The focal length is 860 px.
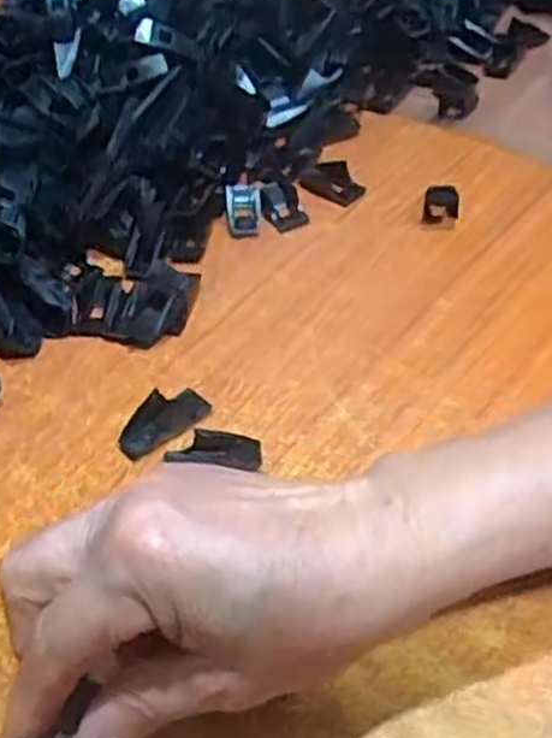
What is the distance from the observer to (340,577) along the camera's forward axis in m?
0.241

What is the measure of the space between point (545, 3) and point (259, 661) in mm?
577

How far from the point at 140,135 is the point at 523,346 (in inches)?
9.92

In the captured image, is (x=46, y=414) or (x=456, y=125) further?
(x=456, y=125)

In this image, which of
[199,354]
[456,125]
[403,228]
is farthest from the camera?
[456,125]

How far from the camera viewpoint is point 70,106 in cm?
53.6

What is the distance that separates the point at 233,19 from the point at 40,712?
450 millimetres

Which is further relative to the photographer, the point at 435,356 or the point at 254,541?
the point at 435,356

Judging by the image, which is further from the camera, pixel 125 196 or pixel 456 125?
pixel 456 125

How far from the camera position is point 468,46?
22.79 inches

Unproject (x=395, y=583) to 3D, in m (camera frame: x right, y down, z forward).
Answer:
(0.034, 0.061, 0.244)

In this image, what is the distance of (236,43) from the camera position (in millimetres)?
562

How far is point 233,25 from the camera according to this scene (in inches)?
22.15

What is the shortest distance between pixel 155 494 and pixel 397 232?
0.835 ft

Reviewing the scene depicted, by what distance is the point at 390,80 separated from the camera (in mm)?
563

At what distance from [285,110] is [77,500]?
293 mm

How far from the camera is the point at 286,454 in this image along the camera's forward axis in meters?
0.367

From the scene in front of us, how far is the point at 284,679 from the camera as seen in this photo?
0.245m

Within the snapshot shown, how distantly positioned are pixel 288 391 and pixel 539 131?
25.7 centimetres

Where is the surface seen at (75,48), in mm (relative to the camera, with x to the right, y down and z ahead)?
(-134, -214, 581)

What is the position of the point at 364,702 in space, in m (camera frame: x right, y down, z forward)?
(0.030, 0.112, 0.289)

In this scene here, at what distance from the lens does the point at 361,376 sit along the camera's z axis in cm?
39.2

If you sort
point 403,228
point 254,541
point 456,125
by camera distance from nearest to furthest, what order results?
point 254,541 < point 403,228 < point 456,125
